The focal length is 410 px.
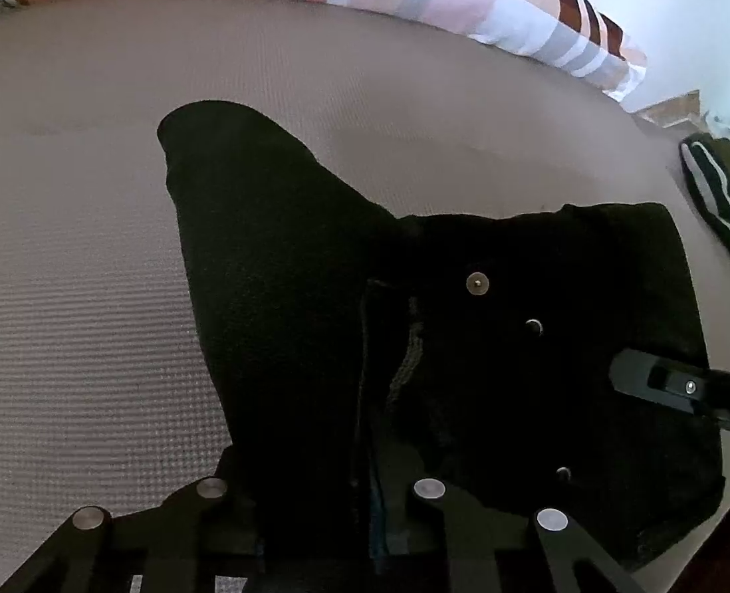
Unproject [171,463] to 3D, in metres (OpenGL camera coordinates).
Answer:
(-0.080, -0.071, -0.148)

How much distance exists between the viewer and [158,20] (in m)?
0.284

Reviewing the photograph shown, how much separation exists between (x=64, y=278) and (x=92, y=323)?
3.2cm

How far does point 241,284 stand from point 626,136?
63.6cm

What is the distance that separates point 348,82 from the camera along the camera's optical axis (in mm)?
308

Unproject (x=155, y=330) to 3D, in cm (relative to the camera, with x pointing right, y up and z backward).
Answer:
(-9.6, -1.6, -17.1)

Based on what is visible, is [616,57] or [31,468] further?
[616,57]

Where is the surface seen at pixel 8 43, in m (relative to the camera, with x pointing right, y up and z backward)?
(-0.330, 0.250, -0.221)

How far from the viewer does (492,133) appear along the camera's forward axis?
34.1 centimetres

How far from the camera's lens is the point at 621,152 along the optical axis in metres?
0.459

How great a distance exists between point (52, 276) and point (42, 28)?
0.307 meters

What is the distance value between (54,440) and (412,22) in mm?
531

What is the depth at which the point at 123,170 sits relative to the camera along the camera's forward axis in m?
0.203

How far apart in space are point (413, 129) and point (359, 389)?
24.0 centimetres

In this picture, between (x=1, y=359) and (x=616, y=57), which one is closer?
(x=1, y=359)

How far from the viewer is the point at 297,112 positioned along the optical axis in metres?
0.269

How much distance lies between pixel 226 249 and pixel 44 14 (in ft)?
1.395

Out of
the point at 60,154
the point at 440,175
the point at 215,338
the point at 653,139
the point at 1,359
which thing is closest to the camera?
the point at 215,338

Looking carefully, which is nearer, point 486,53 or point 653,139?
point 486,53

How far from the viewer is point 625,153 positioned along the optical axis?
46.5cm

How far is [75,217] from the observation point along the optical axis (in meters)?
0.181

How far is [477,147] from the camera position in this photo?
1.051ft

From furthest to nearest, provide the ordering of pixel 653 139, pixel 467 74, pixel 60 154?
1. pixel 653 139
2. pixel 467 74
3. pixel 60 154
